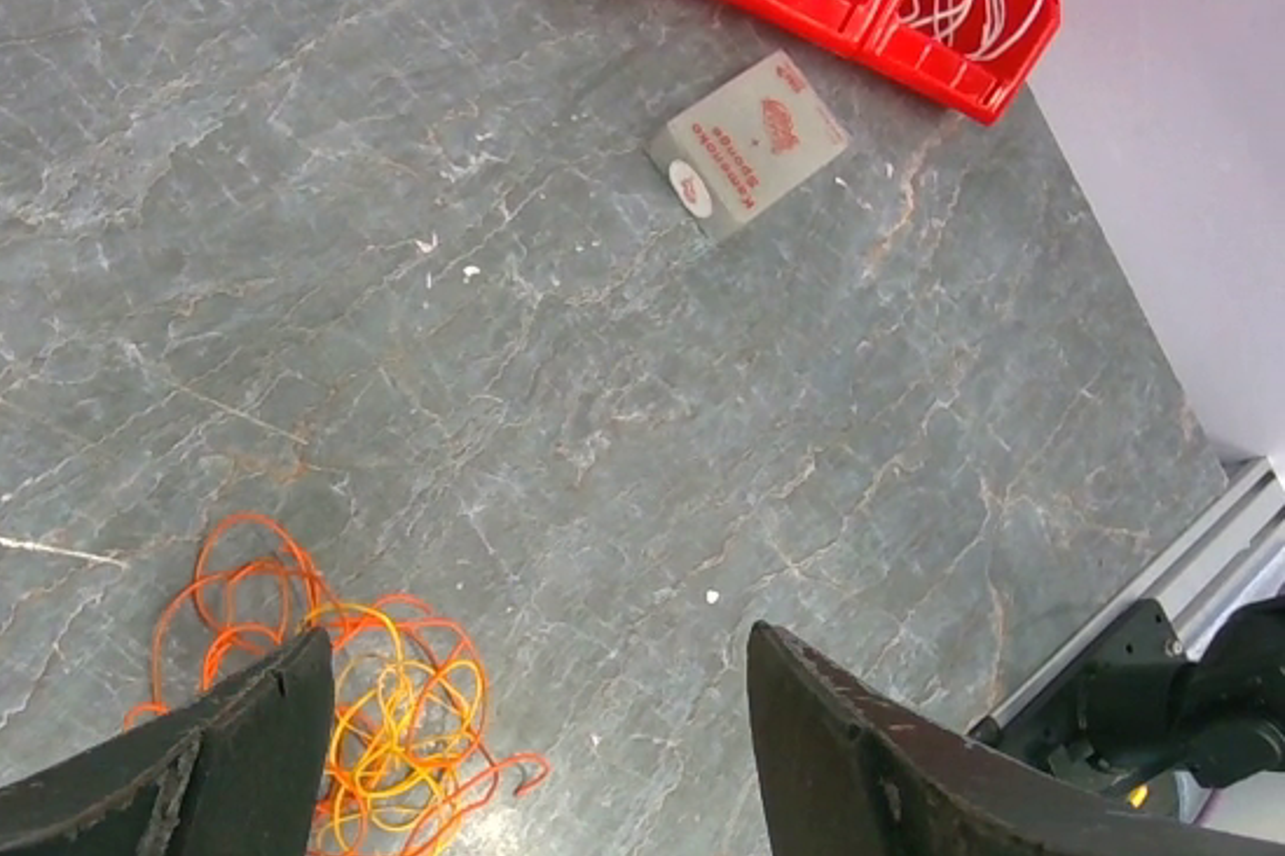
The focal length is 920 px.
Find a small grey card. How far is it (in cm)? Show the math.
Pixel: (747, 143)
Edge pixels: (710, 95), (782, 193)
Size in pixels = sqrt((782 - 710)^2 + (193 - 95)^2) = 122 px
Physical size: about 6.6 cm
Depth = focal length * physical size / size in pixels = 920 * 6.6 / 122 = 49.8 cm
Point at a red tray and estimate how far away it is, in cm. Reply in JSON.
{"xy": [850, 15], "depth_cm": 53.9}
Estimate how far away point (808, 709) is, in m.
0.114
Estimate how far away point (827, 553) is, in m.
0.509
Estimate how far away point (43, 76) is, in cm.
38.2
